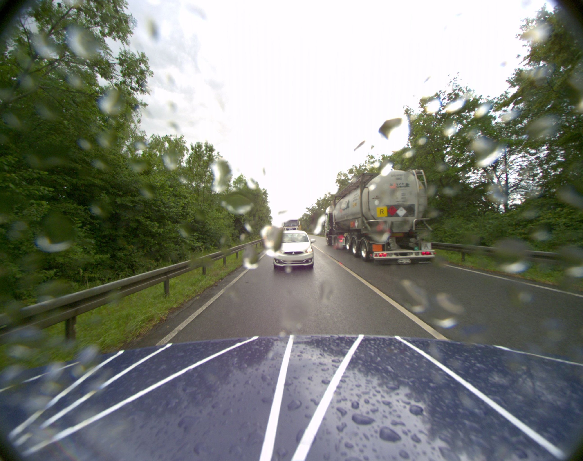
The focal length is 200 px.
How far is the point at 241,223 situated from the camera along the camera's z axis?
1005 inches

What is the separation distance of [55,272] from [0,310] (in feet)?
7.04

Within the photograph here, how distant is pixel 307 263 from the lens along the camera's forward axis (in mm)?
8177

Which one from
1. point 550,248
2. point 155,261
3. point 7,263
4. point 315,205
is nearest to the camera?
point 7,263

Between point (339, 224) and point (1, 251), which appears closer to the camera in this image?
point (1, 251)

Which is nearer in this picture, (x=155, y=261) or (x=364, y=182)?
(x=364, y=182)

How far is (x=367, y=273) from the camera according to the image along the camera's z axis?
7.28 meters

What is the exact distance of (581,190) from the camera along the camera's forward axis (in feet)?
23.4

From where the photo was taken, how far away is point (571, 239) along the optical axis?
666 centimetres

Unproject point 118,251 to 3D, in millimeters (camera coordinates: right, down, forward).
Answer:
(-6899, 721, 8121)

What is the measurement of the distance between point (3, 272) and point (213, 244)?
35.6 feet

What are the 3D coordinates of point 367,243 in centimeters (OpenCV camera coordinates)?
(292, 40, 798)

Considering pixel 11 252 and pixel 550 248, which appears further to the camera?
pixel 550 248

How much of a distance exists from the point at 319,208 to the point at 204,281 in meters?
65.7

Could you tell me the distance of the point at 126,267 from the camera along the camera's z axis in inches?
306

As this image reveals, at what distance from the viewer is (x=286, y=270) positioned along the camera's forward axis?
8153 millimetres

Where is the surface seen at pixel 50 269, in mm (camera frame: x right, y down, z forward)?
(-6433, 970, 5431)

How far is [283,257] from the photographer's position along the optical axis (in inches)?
303

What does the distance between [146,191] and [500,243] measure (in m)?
16.3

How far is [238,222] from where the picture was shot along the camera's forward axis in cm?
2513

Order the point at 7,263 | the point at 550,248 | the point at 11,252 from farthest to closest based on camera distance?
the point at 550,248 → the point at 11,252 → the point at 7,263

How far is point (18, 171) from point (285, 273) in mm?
8254

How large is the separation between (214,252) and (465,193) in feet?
68.0
